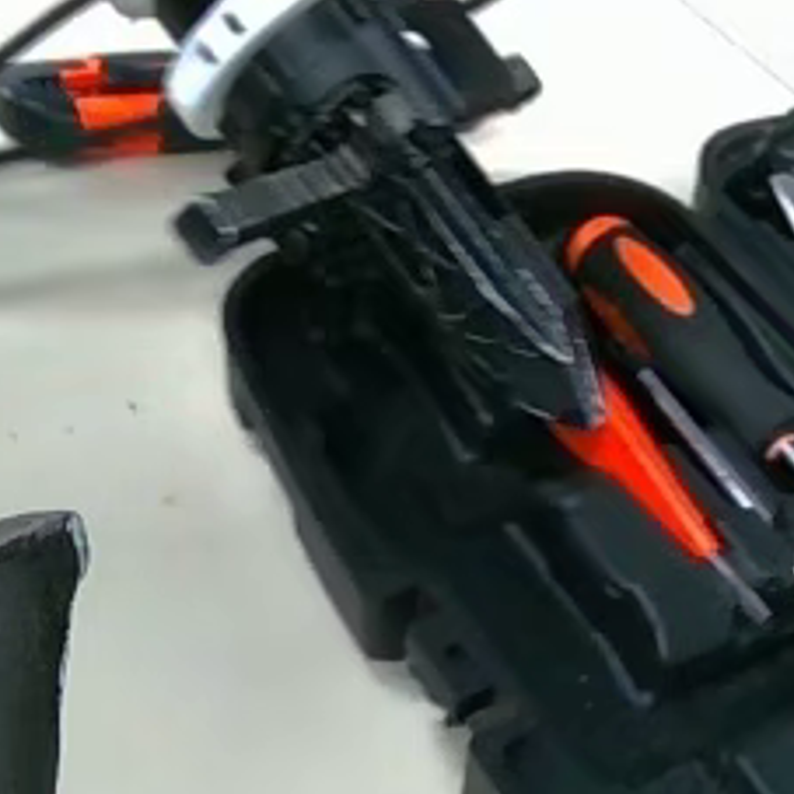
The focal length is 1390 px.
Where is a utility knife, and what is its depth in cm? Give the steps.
Pixel: (92, 99)
Edge pixels: (87, 58), (95, 159)
Size in the image = √((95 - 87)² + (159 - 58)²) = 101 px
True size ≈ 2.8 cm
Depth = focal length × true size / size in the image = 1390 × 2.8 / 101 = 38.5 cm
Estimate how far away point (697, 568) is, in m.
0.293
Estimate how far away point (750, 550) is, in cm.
29.6
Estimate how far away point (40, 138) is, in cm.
37.1
